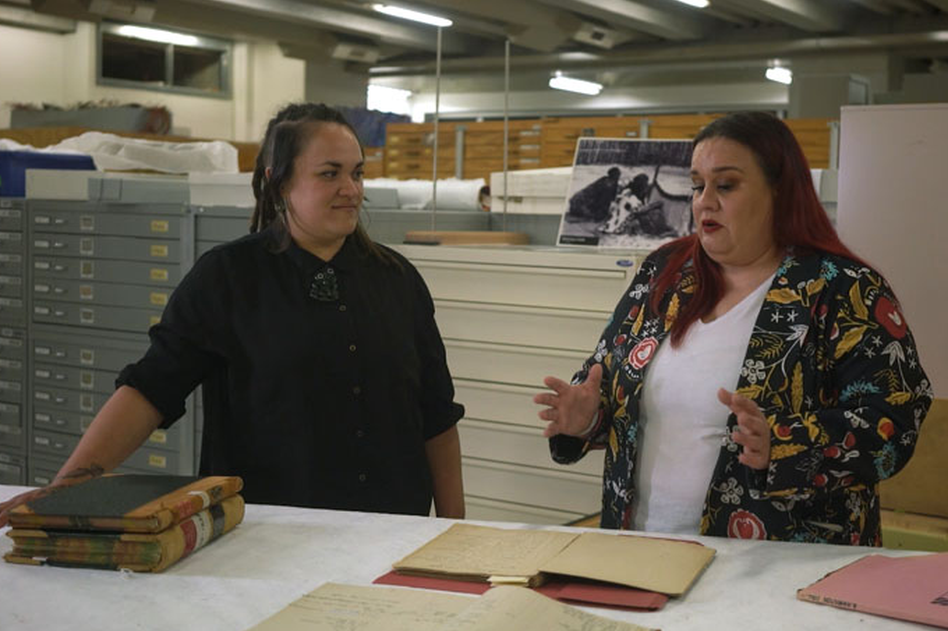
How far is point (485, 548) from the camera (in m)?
1.54
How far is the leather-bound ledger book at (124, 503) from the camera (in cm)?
155.2
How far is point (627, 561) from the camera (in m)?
1.49
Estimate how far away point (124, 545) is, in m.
1.52
